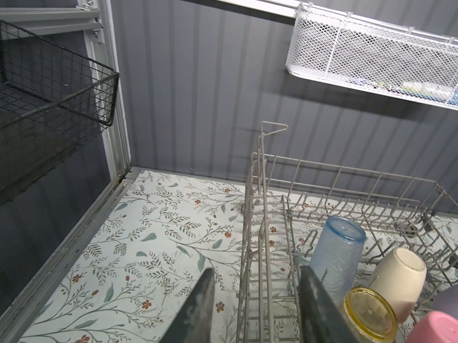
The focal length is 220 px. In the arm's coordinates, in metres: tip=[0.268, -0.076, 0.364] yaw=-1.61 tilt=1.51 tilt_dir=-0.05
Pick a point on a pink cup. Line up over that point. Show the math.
Pink cup: at (438, 333)
Going straight down, the gripper lands: below the image
Error right in the image: about 0.288 m
Error up in the image: about 0.087 m
Image right, in the arm's axes = (cos(yaw), sin(yaw)) = (cos(-1.61), sin(-1.61)) = (-0.039, -0.999)
Image up, in the arm's axes = (-sin(yaw), cos(yaw)) = (0.999, -0.039)
Move = error right * image right + error up * image up = 0.288 * (-0.039, -0.999) + 0.087 * (0.999, -0.039) = (0.076, -0.291) m
Target = tip + move = (0.268, -0.076) + (0.076, -0.291) = (0.344, -0.367) m
Distance to move = sqrt(0.076^2 + (-0.291)^2) = 0.301 m
Lined up to begin with (within 0.02 m)? 0.301 >= 0.02, so no
